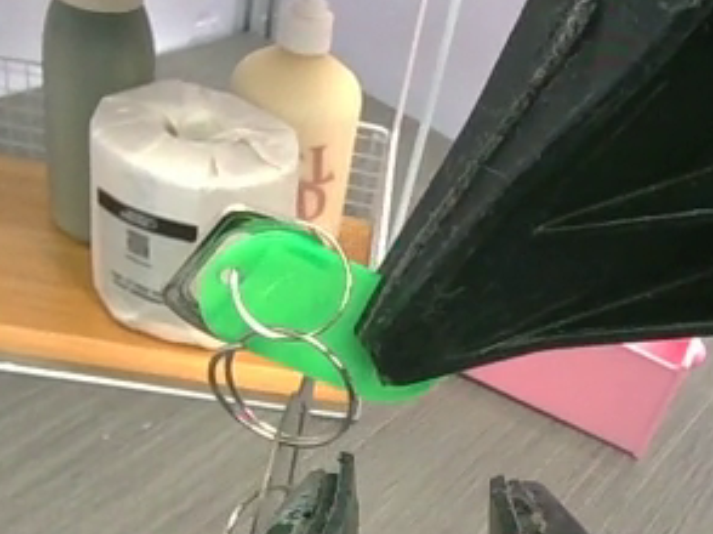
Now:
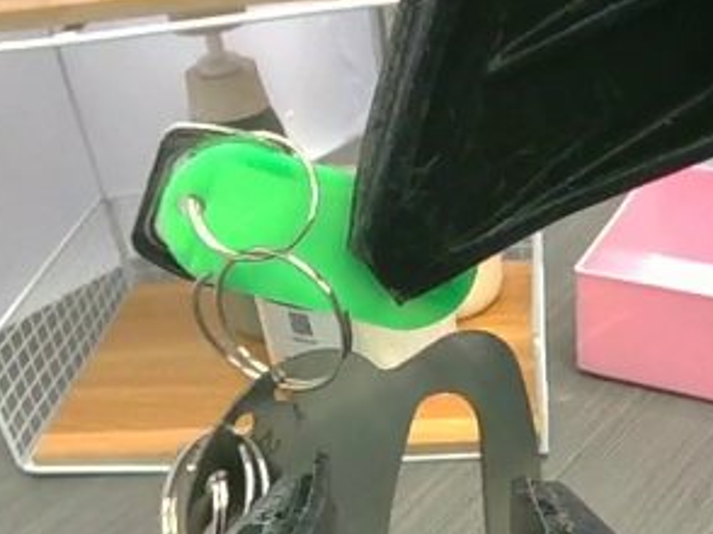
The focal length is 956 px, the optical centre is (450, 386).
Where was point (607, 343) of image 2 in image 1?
hidden
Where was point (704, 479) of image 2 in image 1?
[495, 471]
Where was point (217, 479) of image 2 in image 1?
moved
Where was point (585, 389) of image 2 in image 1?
hidden
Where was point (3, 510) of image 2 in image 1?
out of view
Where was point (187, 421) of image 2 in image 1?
out of view
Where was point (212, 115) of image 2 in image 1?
out of view
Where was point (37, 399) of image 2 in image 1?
out of view
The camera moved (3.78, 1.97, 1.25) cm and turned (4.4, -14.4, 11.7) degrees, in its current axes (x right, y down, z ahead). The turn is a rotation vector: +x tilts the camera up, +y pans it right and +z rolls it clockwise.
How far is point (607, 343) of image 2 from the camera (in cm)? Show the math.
In image 1: hidden, so can't triangulate
Depth: about 54.7 cm
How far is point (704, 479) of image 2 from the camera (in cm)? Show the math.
In image 1: (495, 471)
Lens distortion: small
Corrected for the turn = (495, 471) rotated by (-4.4, 14.4, -11.7) degrees = (770, 514)
Shift in x = 770 - 704 = 66 px
Pixels from centre = 770 - 450 = 320 px
Depth = (focal length * move right - pixels from centre * move ahead) / shift = (956 * 3.78 - 320 * 1.25) / 66 = (3613.68 - 400) / 66 = 3213.68 / 66 = 48.7 cm
